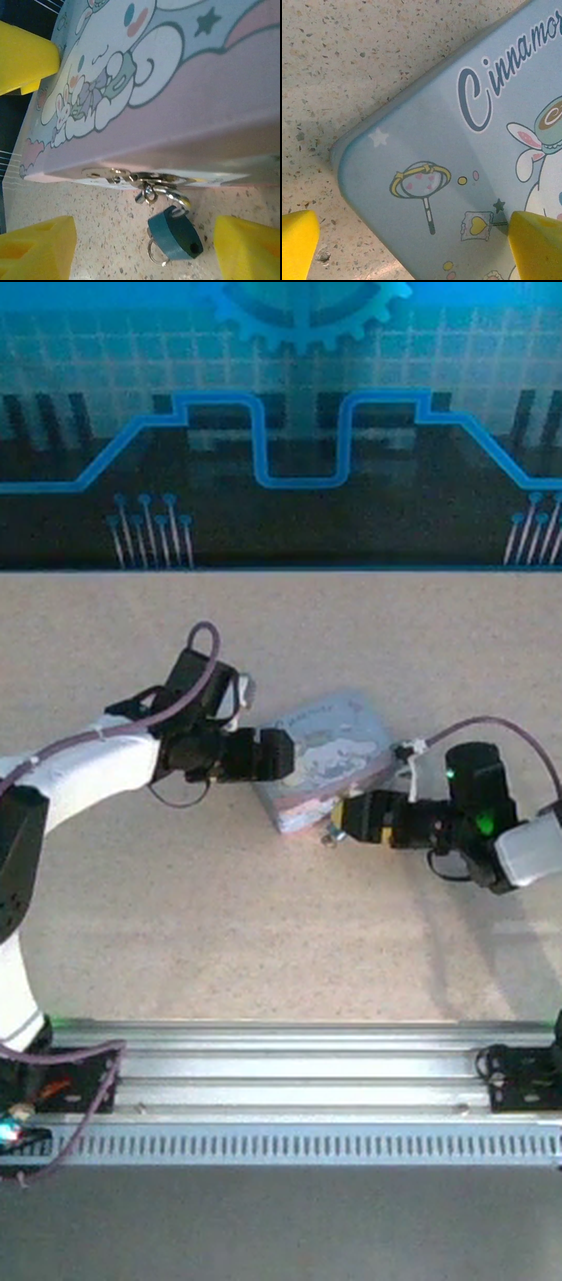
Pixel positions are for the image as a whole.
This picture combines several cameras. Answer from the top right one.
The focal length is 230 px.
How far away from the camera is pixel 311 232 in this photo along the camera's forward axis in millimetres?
87

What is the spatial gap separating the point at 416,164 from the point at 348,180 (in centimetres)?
2.3

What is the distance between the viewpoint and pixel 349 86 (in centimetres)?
13.8

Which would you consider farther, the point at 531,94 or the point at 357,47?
the point at 357,47

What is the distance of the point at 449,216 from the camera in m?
0.081

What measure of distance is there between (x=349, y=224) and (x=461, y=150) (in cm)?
9.3

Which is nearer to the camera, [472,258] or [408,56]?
[472,258]

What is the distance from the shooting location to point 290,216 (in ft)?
0.266

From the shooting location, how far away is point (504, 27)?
0.303 ft

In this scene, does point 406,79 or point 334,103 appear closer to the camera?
point 334,103

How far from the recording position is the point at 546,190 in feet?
0.341

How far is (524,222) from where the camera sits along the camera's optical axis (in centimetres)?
8.4

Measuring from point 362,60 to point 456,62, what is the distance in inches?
3.15

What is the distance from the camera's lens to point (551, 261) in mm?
69

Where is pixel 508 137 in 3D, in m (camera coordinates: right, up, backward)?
(0.035, 0.001, -0.093)

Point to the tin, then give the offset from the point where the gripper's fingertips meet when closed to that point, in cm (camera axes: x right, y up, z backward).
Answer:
[467, 151], offset (2.1, 3.0, 0.9)

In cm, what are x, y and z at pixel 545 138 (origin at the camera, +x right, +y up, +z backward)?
(5.5, 0.1, -10.3)

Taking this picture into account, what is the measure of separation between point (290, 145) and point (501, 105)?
0.363 ft
